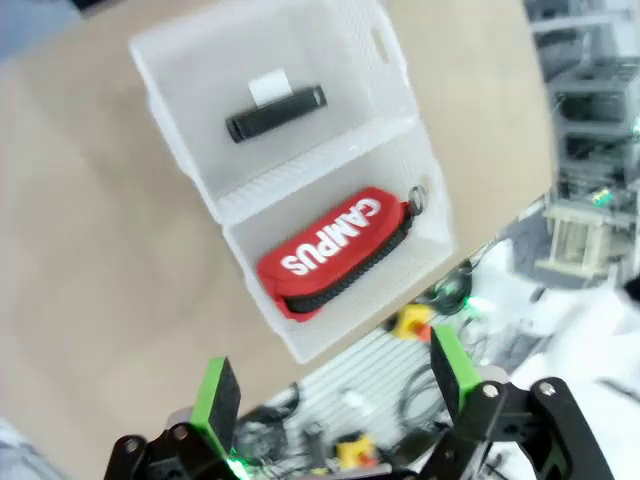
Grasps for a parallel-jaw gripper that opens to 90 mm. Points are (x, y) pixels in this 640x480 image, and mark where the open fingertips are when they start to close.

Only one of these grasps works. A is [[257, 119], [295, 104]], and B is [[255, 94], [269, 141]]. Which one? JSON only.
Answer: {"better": "B", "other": "too_narrow"}

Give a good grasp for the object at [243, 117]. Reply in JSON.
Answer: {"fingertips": [[269, 92], [284, 131]]}

